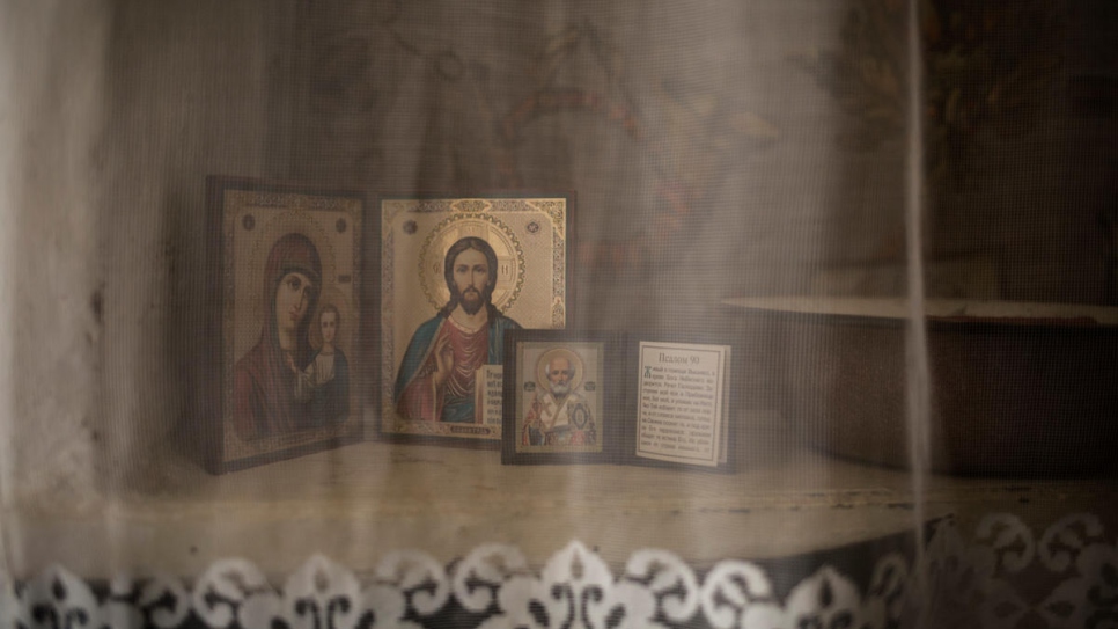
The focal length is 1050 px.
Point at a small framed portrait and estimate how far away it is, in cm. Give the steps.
Position in the image: (284, 321)
Endpoints: (279, 458), (288, 187)
Size in pixels = √((288 - 279)² + (458 - 187)²) = 271 px
Actual size ≈ 14.0 cm
Depth = focal length × actual size / size in pixels = 1050 × 14.0 / 271 = 54.2 cm
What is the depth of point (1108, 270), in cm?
52.3
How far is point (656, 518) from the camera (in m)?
0.516
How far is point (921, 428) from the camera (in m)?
0.519
